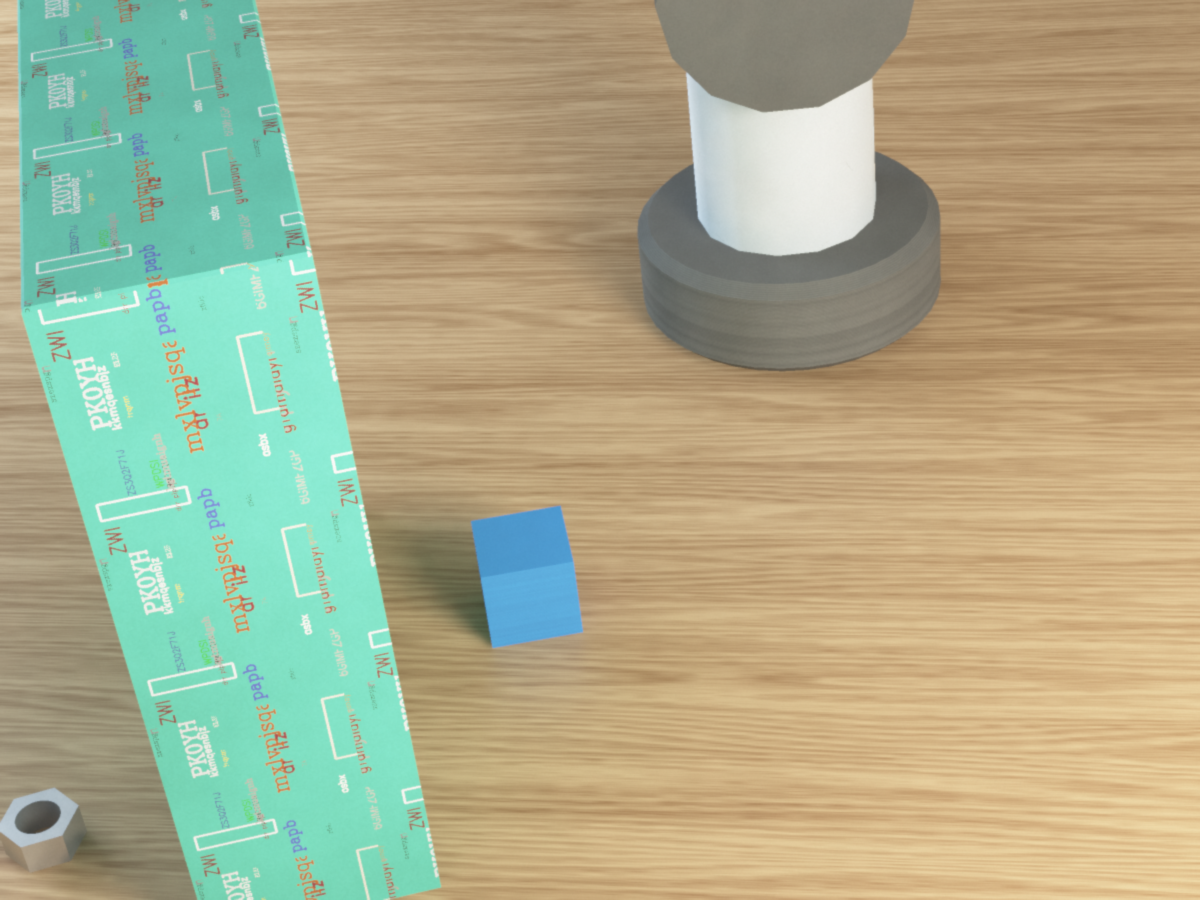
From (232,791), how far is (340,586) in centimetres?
6.7

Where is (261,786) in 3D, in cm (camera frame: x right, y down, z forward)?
(-8.3, 8.3, 54.6)

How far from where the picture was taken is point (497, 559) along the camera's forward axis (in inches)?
25.36

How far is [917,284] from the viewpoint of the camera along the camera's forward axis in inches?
29.57

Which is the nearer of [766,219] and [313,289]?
[313,289]

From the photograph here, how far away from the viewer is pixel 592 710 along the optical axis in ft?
2.063

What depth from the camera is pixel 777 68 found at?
27.20 inches

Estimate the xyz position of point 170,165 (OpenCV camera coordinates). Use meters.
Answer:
(-0.097, -0.064, 0.501)

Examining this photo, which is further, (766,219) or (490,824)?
(766,219)

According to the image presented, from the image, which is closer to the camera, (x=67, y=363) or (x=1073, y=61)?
(x=67, y=363)

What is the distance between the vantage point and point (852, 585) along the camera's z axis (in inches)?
26.03

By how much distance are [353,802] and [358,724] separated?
1.01 inches

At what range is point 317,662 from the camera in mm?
528

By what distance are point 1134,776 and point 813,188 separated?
0.235 meters

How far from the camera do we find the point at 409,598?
676 millimetres

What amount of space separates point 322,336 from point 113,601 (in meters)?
0.083

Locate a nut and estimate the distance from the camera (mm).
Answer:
(37,818), 610 mm

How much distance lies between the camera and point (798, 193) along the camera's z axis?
2.404ft
